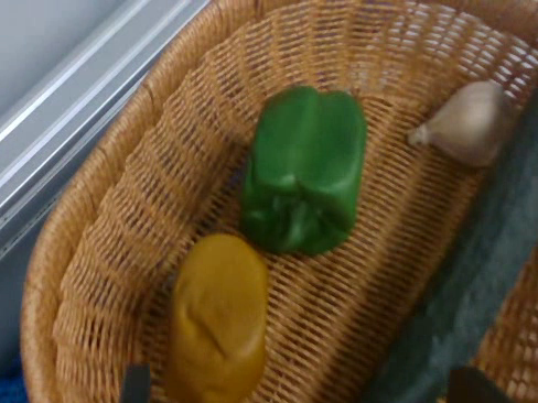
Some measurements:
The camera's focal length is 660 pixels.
Which way, right or left, would the garlic bulb travel in the picture if someone kicked it straight at the green pepper at (307,166)? Answer in JSON.
=> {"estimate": "left"}
To slide the green pepper at (307,166) away from the yellow pepper at (215,322), which way should I push it, right or left, from the camera's view? Answer in JSON.
=> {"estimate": "right"}
To switch this shot from landscape to portrait, suppose you rotate it a quarter turn to the right, clockwise. Would the yellow pepper at (215,322) then sit below or above the garlic bulb? Answer in JSON.
=> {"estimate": "above"}
Where should a highlight box go to cover the basket at (107,265), left or right? Answer in JSON.
=> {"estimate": "left"}
Suppose the arm on whichever side of the frame is closer handles the long dark cucumber. Is that the left-side arm? Answer in JSON.
=> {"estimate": "no"}
